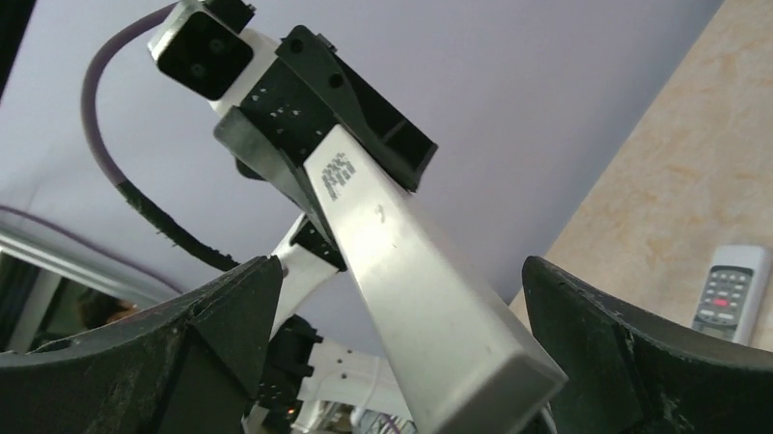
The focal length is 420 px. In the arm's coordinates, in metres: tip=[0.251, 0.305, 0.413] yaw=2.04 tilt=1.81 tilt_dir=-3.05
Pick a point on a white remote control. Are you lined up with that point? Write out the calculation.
White remote control: pixel (742, 262)
Where the gripper would land if lowered vertically: (398, 262)
Offset right in the image ≈ 0.069 m
Offset up in the image ≈ 0.236 m
Image right, in the arm's axes = (cos(yaw), sin(yaw)) = (cos(2.04), sin(2.04)) = (-0.452, 0.892)
Image up, in the arm's axes = (-sin(yaw), cos(yaw)) = (-0.892, -0.452)
Move = offset right * image right + offset up * image up = 0.069 * (-0.452, 0.892) + 0.236 * (-0.892, -0.452) = (-0.242, -0.045) m
Target = tip + move = (0.251, 0.305) + (-0.242, -0.045) = (0.009, 0.260) m
Length of the move = sqrt((-0.242)^2 + (-0.045)^2) = 0.246 m
Lined up (within 0.02 m)? 0.246 >= 0.02, so no
